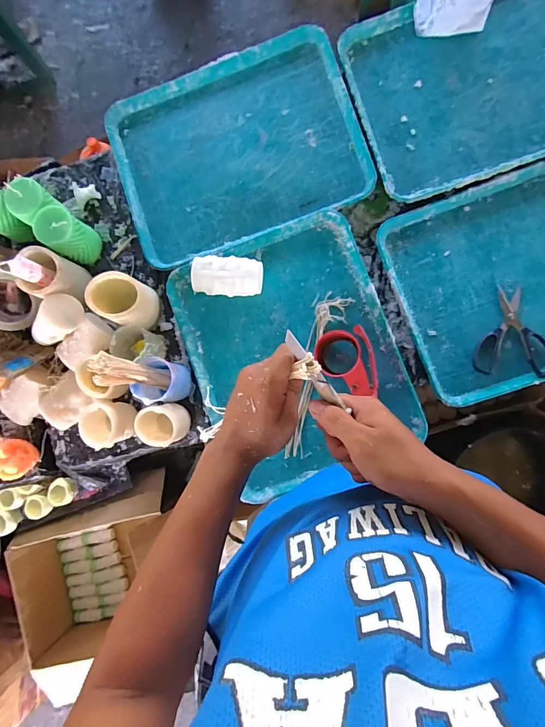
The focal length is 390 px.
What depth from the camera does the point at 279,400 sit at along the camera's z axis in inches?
15.13

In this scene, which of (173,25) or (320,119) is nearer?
(320,119)

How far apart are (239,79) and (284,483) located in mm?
758

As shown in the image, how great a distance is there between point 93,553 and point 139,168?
4.073 ft

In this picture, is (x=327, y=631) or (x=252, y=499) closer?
(x=327, y=631)

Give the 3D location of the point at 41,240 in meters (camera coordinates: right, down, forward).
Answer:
(-0.394, -0.210, 0.669)

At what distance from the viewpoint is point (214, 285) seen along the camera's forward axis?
0.670 meters

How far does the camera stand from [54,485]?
114.5cm

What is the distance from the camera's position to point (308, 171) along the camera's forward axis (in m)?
0.714

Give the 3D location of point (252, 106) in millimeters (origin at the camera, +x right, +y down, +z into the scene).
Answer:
(-37, -481, 734)

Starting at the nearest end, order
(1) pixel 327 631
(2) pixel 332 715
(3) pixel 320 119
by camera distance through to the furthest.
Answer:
(2) pixel 332 715, (1) pixel 327 631, (3) pixel 320 119

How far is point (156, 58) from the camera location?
1.536 metres

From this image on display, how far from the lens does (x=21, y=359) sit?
71.2 cm

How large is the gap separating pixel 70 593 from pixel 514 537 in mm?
1490

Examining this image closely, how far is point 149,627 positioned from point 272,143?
29.33 inches

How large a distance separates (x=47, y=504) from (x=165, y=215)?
3.111 ft

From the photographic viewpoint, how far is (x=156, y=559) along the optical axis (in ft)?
1.223

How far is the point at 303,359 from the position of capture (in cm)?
37.3

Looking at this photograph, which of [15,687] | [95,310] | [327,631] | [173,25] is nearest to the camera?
[327,631]

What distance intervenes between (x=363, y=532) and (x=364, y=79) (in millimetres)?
761

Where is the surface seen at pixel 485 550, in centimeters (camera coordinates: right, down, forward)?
(18.1, 15.9, 33.4)

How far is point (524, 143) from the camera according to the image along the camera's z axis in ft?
2.183
